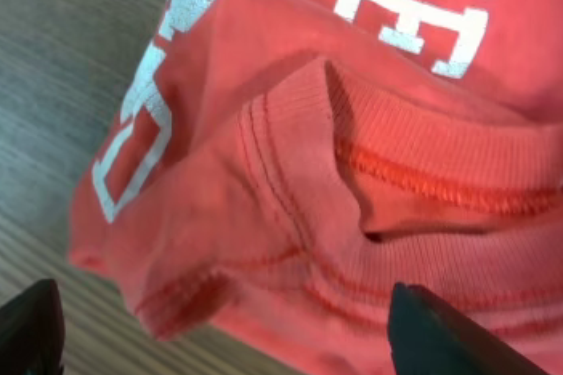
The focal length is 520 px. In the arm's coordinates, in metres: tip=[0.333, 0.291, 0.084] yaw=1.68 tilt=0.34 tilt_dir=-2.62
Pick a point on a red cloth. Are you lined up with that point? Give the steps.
Red cloth: at (329, 164)
Where the gripper would land: (252, 252)
Gap right in the picture ≈ 0.017 m
Gap up in the picture ≈ 0.019 m
Picture right, in the arm's axes = (cos(yaw), sin(yaw)) = (cos(1.68), sin(1.68)) = (-0.109, 0.994)
Picture up, in the arm's axes = (-sin(yaw), cos(yaw)) = (-0.994, -0.109)
Move = gap right × picture right + gap up × picture up = 0.017 × (-0.109, 0.994) + 0.019 × (-0.994, -0.109) = (-0.021, 0.015) m
Goal = tip + move = (0.333, 0.291) + (-0.021, 0.015) = (0.312, 0.306) m
Length of the move = √((-0.021)² + 0.015²) = 0.026 m
Lined up (within 0.02 m)? 0.026 ≥ 0.02, so no
